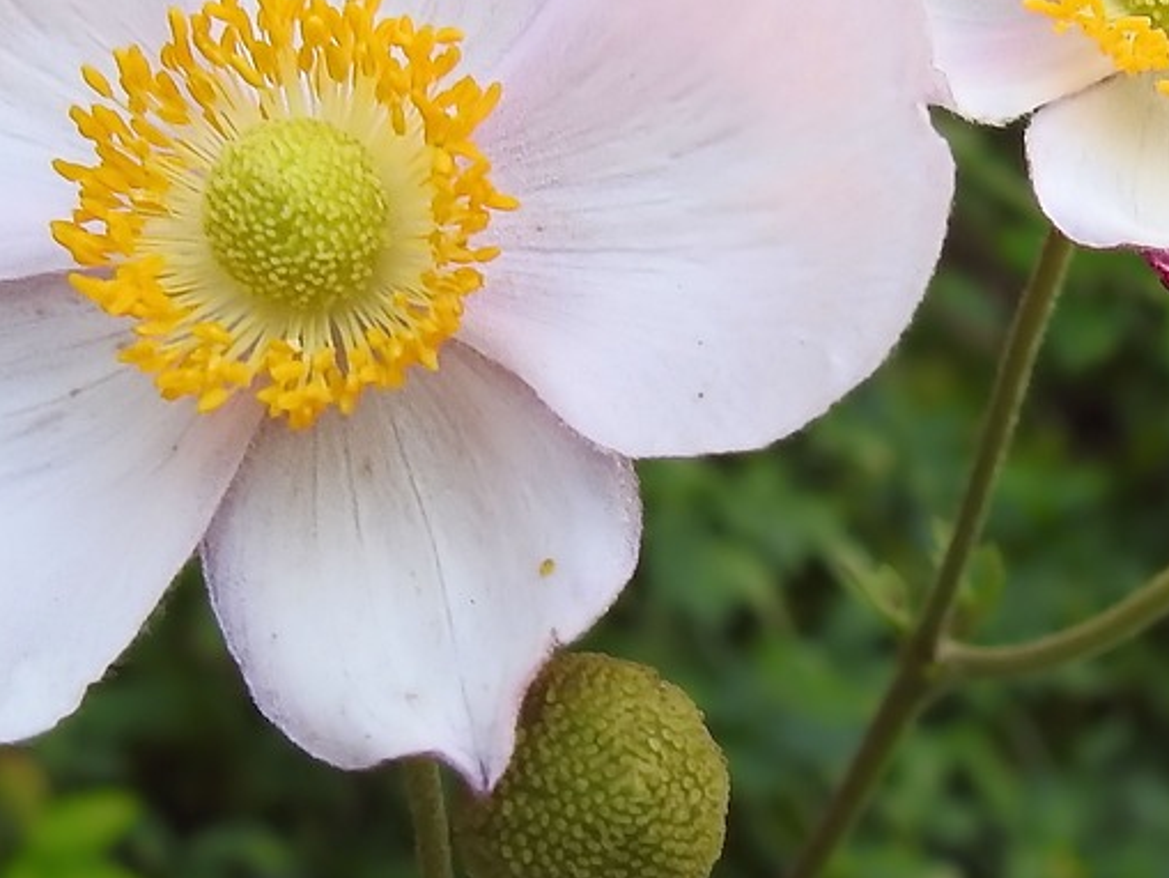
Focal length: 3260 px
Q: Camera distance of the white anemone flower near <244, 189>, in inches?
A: Approx. 6.6 inches.
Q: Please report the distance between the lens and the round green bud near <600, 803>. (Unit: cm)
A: Approx. 15.1 centimeters.
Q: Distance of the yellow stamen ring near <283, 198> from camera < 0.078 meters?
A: No.
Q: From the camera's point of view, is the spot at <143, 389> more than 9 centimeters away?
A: Yes.
